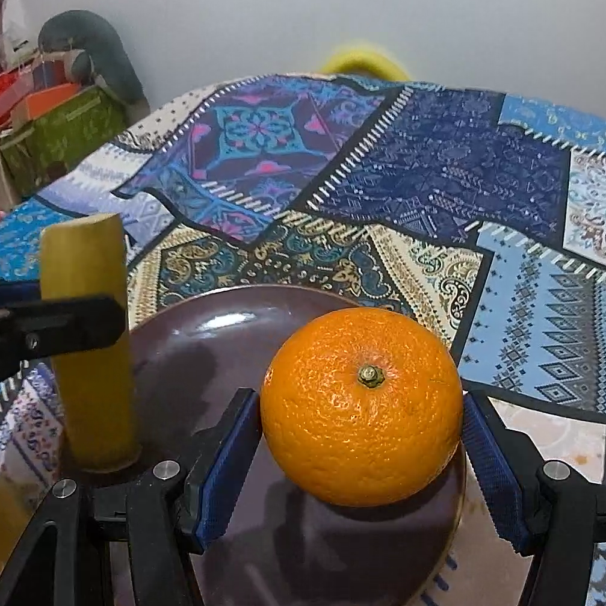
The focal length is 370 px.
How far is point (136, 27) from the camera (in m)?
0.912
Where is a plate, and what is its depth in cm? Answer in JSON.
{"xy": [300, 579], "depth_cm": 11.5}
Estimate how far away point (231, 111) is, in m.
0.349
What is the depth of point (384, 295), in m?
0.229
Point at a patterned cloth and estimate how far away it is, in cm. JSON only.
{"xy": [407, 198], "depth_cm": 28.2}
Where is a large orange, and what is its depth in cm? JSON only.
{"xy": [363, 391], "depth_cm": 9.9}
